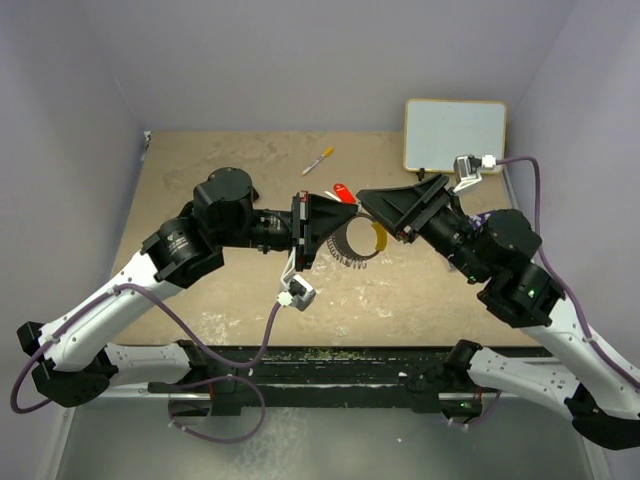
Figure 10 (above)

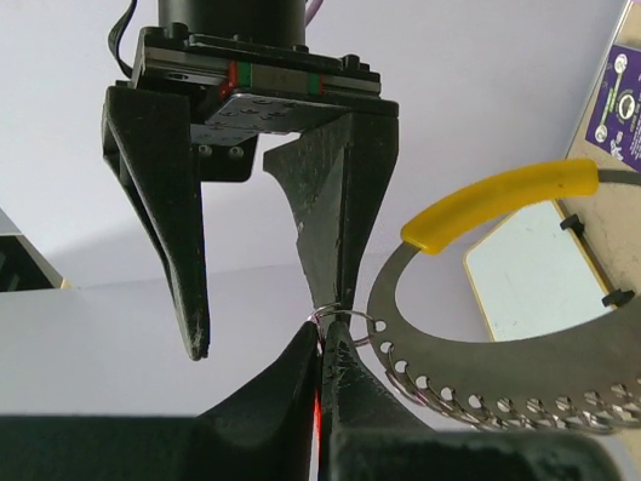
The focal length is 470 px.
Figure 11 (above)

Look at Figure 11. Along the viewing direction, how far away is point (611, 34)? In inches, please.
26.2 in

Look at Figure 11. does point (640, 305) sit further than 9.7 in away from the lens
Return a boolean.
false

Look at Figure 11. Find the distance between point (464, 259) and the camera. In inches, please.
35.8 in

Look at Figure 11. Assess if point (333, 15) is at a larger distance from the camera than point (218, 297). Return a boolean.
false

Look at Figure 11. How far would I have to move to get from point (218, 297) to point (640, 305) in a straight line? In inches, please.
33.4 in

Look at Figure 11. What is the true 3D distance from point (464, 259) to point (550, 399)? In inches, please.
31.9 in

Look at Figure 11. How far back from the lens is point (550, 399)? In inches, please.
5.1 in

